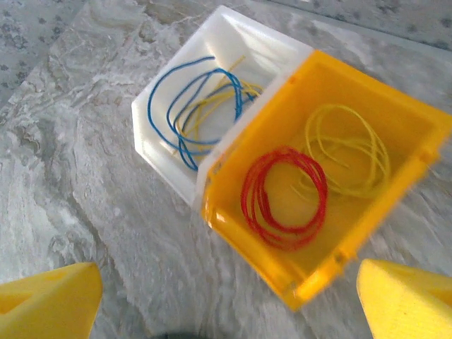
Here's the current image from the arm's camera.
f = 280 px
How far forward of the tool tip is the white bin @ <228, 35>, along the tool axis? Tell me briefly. About 26.1 cm along the axis.
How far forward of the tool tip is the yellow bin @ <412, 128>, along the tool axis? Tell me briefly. About 12.4 cm along the axis.
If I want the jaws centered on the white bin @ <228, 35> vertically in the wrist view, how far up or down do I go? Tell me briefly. Roughly 7.7 cm up.
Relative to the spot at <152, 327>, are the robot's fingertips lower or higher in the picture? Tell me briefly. In the picture, the robot's fingertips appear higher than the spot at <152, 327>.
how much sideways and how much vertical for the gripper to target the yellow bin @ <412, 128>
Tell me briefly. Shift 13.5 cm right and 1.4 cm up.
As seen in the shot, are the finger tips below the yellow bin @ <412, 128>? Yes.
